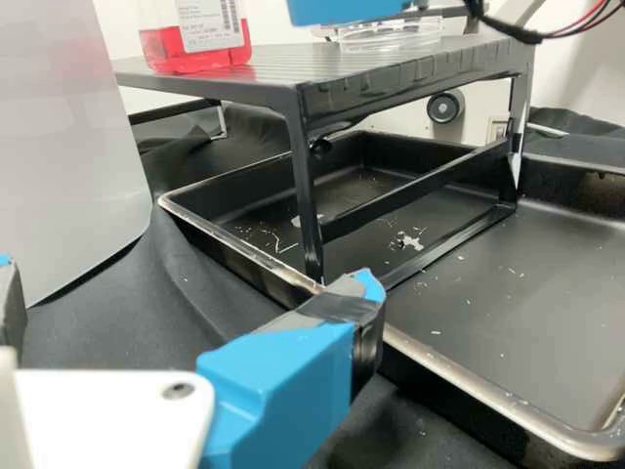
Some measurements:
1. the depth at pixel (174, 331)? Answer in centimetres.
Roughly 29.4 centimetres.
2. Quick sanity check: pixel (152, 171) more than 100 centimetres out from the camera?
No.
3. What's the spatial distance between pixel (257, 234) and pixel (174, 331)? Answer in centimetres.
It comes to 14.0 centimetres.
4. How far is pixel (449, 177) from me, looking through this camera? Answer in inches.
Around 12.9 inches.
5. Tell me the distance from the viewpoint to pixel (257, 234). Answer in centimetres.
Roughly 41.1 centimetres.
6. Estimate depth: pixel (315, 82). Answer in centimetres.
The depth is 22.0 centimetres.
